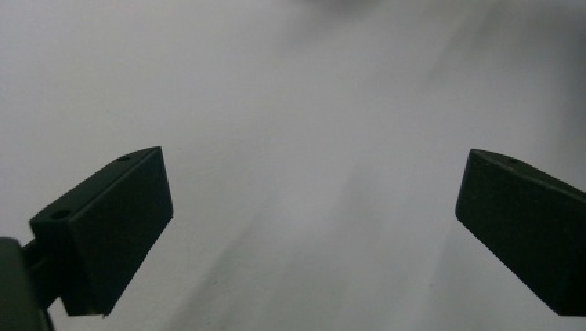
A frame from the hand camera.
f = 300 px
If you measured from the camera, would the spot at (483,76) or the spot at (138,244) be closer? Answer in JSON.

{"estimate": "spot at (138,244)"}

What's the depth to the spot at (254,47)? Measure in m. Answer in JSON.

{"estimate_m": 0.217}

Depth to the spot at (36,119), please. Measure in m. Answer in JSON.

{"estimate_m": 0.173}

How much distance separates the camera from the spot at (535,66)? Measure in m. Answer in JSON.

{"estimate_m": 0.213}

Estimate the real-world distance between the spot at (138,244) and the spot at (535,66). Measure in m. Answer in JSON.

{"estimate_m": 0.269}

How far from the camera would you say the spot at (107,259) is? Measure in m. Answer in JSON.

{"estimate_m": 0.066}

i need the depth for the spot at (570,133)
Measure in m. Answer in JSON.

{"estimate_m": 0.177}

